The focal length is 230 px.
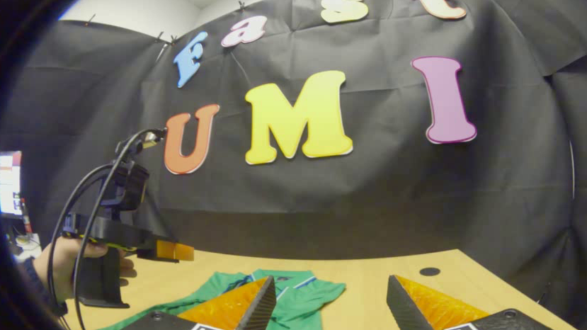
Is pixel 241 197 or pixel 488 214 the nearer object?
pixel 488 214

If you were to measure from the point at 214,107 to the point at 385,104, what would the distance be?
2.080 feet

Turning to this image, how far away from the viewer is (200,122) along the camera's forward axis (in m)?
0.857

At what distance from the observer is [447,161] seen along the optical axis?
20.03 inches

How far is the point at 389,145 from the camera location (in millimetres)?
563

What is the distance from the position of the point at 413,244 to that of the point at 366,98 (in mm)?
513

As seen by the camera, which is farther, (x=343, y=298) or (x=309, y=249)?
(x=309, y=249)

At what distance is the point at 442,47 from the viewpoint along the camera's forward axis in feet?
1.739

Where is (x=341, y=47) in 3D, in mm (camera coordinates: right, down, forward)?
(148, -471, 690)

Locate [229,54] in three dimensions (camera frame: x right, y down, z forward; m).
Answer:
(-0.307, -0.564, 0.889)

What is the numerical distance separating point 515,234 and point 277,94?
916 millimetres

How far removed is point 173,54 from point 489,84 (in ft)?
5.109

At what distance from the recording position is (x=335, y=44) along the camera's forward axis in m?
0.703

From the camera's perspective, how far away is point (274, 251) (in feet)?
2.259

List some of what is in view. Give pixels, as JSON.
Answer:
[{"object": "bright screen", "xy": [8, 183]}]

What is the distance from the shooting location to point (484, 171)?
467 mm

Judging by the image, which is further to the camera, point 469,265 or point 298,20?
point 298,20

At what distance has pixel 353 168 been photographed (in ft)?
1.969
